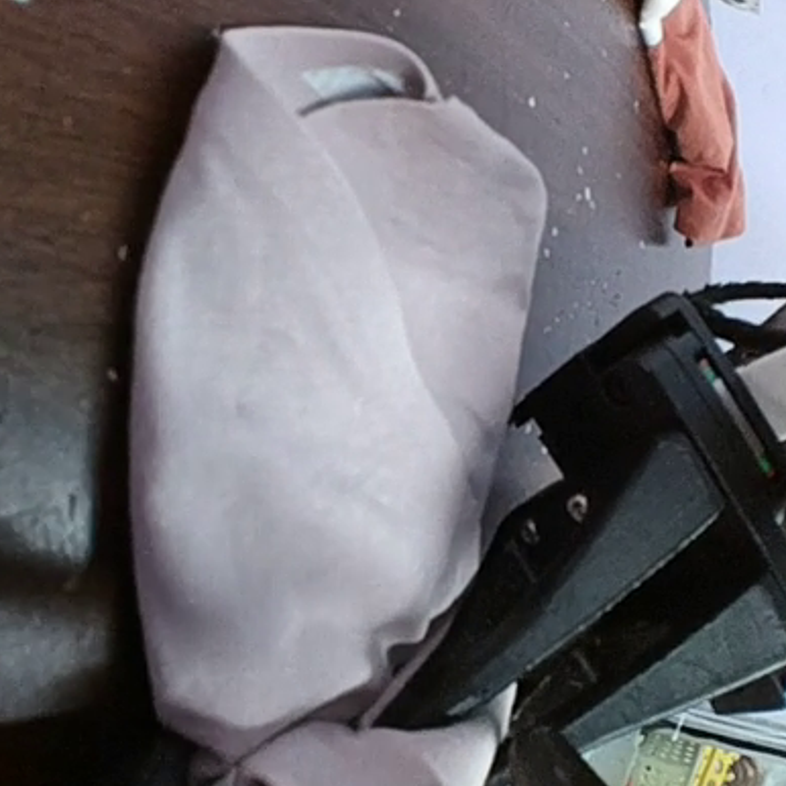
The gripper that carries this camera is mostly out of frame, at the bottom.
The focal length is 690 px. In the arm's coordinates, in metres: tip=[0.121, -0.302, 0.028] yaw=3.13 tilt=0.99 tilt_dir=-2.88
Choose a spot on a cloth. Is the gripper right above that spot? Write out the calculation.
Cloth: at (339, 263)
Spot straight below the gripper: (349, 760)
Gap right in the image ≈ 0.013 m
Gap up in the image ≈ 0.071 m
Image right, in the arm's axes = (cos(yaw), sin(yaw)) = (cos(3.13), sin(3.13)) = (-1.000, 0.012)
Image up, in the arm's axes = (-sin(yaw), cos(yaw)) = (-0.012, -1.000)
Move = gap right * image right + gap up * image up = 0.013 * (-1.000, 0.012) + 0.071 * (-0.012, -1.000) = (-0.014, -0.071) m
Target = tip + move = (0.121, -0.302) + (-0.014, -0.071) = (0.107, -0.373) m
Length of the move = sqrt((-0.014)^2 + (-0.071)^2) = 0.072 m
Lined up (within 0.02 m)? 0.072 >= 0.02, so no
